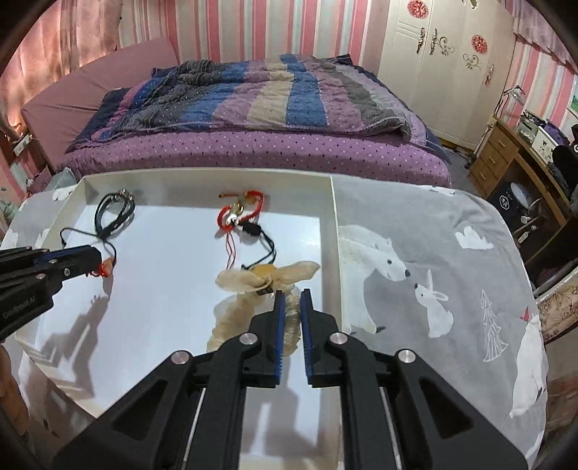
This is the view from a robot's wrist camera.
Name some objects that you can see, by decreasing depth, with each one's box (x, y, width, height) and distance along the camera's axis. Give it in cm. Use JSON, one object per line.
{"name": "striped quilt", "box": [68, 54, 358, 97], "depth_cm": 97.4}
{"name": "black cord bracelet", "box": [60, 189, 75, 77], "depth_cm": 19.5}
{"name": "white tray", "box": [16, 168, 325, 302], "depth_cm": 13.6}

